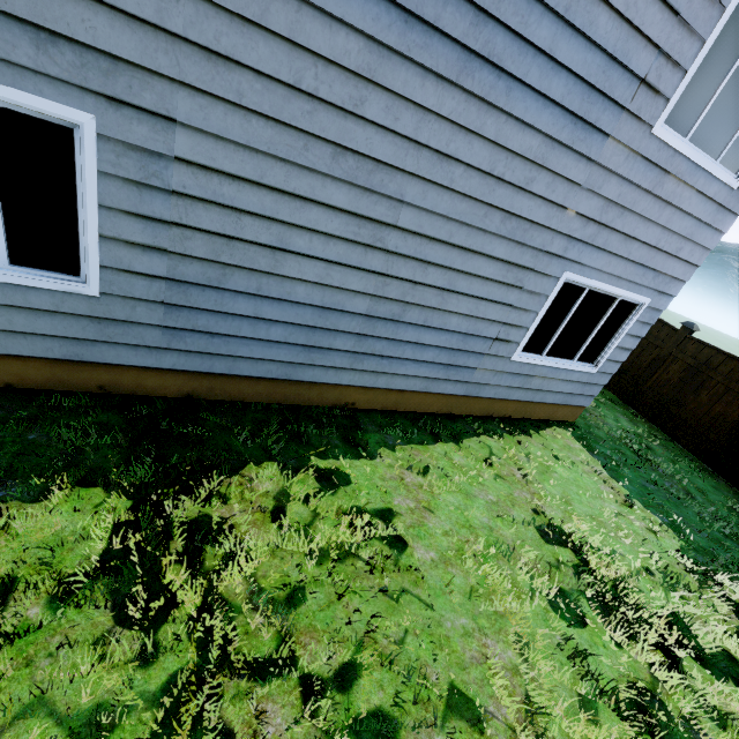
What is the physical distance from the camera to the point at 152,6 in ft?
7.85

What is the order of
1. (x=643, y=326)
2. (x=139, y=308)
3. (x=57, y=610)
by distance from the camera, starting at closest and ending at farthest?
1. (x=57, y=610)
2. (x=139, y=308)
3. (x=643, y=326)

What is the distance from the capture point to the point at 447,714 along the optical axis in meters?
2.55

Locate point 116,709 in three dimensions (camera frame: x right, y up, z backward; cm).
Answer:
(-141, -189, -205)

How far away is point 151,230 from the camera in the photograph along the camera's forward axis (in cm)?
311

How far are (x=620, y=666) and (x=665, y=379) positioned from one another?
7.30 m

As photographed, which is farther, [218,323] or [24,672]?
[218,323]

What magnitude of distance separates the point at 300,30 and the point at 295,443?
3.66m

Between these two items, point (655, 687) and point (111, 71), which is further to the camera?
point (655, 687)

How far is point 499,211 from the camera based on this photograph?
4.02m

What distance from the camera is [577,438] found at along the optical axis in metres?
6.69

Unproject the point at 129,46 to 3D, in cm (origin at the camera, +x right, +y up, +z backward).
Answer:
(-160, 215, -246)

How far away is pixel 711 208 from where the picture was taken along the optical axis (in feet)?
16.3

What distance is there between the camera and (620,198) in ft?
14.4

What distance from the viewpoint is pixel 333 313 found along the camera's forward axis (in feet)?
13.5

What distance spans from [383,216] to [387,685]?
12.7ft

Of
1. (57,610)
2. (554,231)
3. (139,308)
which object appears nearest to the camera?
(57,610)

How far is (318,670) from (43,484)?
2.54 meters

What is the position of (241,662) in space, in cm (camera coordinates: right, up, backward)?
(-83, -191, -241)

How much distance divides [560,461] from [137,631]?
5.56 metres

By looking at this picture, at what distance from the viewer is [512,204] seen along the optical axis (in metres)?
4.01

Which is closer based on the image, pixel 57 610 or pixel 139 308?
pixel 57 610

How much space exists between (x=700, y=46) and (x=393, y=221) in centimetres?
349
